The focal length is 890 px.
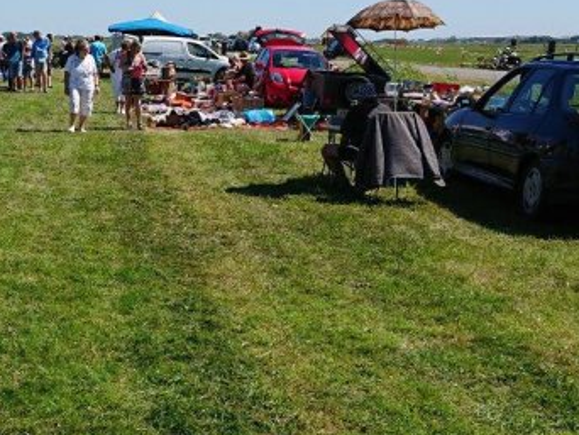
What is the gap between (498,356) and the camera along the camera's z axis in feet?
17.7

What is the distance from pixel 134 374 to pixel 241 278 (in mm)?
2080

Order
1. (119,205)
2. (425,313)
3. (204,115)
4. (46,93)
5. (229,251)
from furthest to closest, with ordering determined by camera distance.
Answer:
(46,93) > (204,115) > (119,205) > (229,251) > (425,313)

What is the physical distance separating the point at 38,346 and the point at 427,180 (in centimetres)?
627

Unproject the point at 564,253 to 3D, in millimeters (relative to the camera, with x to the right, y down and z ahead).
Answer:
(2261, 301, 8095)

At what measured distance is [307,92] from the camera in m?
17.7

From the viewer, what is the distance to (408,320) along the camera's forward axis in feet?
19.5

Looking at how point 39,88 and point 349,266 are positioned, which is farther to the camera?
point 39,88

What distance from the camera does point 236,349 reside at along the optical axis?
514 cm

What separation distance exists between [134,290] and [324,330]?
1392 millimetres

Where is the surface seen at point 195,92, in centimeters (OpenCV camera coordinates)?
(-264, -350, 2492)

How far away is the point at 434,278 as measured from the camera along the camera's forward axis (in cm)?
698

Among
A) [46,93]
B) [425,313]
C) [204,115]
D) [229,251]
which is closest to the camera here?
[425,313]

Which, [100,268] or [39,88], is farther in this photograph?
[39,88]

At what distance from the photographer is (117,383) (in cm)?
452

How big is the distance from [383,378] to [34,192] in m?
5.79

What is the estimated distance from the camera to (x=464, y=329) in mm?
5862

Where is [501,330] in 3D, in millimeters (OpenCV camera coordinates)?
(1276, 701, 5856)

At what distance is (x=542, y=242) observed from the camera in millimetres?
8437

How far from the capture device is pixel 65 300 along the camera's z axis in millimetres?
5800

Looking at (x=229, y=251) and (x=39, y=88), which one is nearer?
(x=229, y=251)

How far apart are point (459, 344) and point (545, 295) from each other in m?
1.42

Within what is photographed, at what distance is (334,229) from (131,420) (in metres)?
4.59
